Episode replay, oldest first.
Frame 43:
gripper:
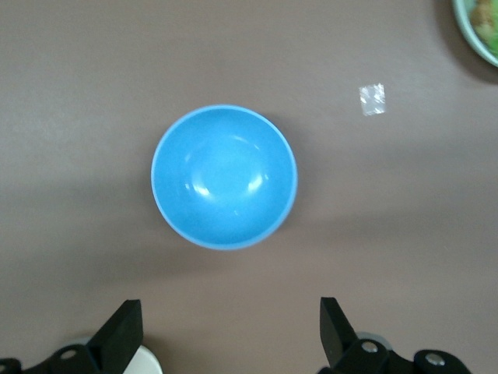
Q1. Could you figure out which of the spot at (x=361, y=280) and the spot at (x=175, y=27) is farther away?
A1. the spot at (x=361, y=280)

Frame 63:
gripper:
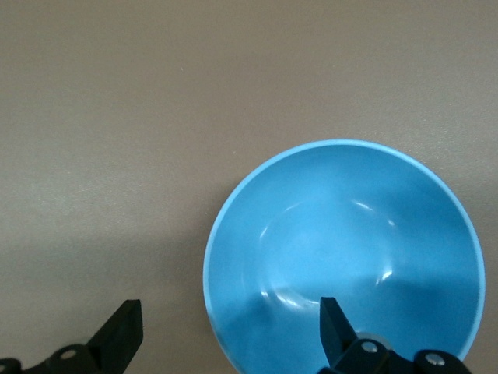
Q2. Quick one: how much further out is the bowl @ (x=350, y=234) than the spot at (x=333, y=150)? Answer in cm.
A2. about 3.6 cm

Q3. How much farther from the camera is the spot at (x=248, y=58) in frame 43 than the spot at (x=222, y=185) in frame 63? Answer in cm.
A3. 11.5 cm

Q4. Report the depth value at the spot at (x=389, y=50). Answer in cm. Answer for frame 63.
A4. about 20.4 cm

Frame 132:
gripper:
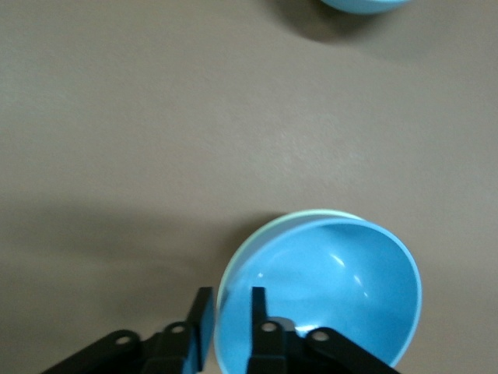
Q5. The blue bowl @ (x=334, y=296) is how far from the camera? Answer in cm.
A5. about 22.3 cm

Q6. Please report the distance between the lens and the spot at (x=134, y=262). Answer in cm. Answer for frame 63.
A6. about 20.2 cm

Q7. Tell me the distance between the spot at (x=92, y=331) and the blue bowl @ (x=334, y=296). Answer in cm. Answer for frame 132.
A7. about 19.2 cm

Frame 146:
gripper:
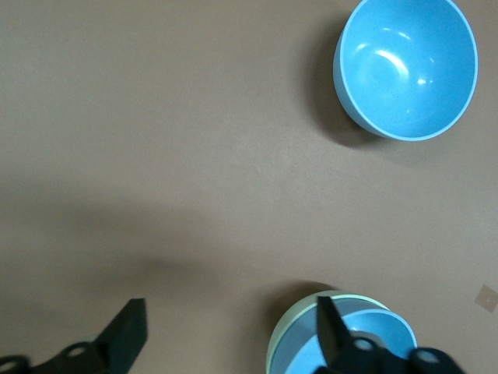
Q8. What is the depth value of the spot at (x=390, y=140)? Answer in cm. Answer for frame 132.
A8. about 26.2 cm

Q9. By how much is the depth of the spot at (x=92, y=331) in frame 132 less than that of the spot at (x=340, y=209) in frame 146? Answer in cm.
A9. 7.4 cm

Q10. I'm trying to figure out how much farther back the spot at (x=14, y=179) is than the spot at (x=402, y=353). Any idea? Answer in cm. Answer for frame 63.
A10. about 4.5 cm

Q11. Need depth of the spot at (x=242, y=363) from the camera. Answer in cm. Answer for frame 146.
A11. about 30.2 cm

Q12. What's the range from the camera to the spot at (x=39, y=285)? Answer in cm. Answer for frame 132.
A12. about 23.2 cm

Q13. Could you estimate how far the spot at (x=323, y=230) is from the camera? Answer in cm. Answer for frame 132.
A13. about 21.7 cm

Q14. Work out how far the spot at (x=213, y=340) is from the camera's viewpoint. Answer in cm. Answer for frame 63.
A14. about 19.8 cm

